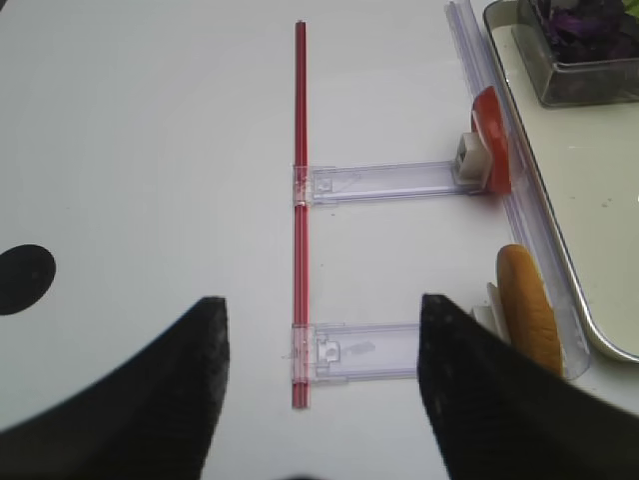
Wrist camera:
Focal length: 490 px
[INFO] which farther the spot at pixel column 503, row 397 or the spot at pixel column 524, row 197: spot at pixel column 524, row 197
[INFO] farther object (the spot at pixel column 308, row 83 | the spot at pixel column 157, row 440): spot at pixel column 308, row 83
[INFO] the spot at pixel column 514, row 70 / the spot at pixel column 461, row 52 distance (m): 0.055
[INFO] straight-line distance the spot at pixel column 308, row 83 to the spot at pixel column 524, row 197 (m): 0.231
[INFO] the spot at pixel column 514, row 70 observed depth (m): 0.471
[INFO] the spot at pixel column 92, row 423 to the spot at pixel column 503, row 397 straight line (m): 0.058
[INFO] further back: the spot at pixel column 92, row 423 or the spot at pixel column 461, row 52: spot at pixel column 461, row 52
